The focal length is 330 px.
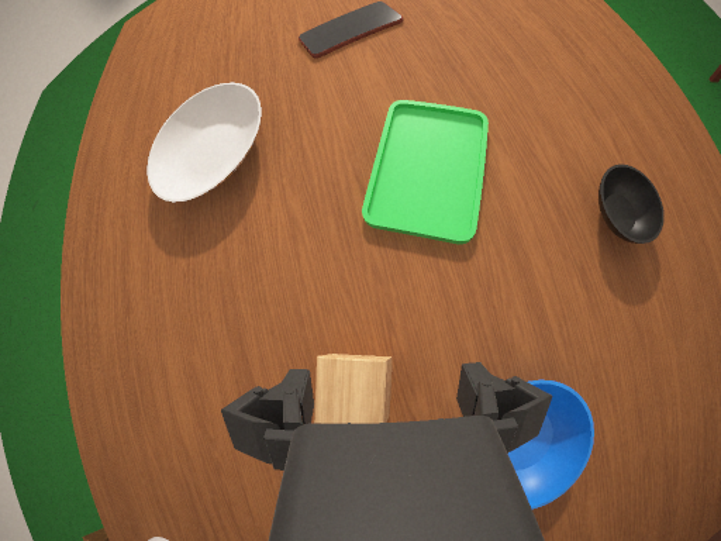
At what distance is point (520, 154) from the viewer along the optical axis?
29.8 cm

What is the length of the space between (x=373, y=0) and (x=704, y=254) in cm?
58.2

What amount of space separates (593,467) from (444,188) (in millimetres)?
318

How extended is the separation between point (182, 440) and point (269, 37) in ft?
1.881

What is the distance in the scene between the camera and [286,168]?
1.123ft

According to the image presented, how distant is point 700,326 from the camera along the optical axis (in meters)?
0.218

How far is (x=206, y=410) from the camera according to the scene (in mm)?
301

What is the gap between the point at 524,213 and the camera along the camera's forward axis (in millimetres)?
285

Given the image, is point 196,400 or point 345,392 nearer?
point 345,392

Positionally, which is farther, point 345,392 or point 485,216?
point 485,216

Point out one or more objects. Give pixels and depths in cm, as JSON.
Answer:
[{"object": "cube", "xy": [352, 389], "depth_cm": 23.0}, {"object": "phone", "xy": [349, 28], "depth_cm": 37.0}, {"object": "tray", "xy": [428, 172], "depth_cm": 30.8}, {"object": "bowl", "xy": [555, 447], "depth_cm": 22.8}]

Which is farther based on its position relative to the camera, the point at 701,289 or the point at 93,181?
the point at 93,181

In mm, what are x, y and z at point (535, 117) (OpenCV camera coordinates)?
(197, -172, 303)

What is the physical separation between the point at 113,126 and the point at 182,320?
0.437 metres

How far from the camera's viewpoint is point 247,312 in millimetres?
315

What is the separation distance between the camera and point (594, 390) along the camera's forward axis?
0.778 feet

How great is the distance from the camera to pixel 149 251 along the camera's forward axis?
358 mm

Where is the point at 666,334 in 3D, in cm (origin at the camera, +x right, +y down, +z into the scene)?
(31.9, 6.7, 22.9)
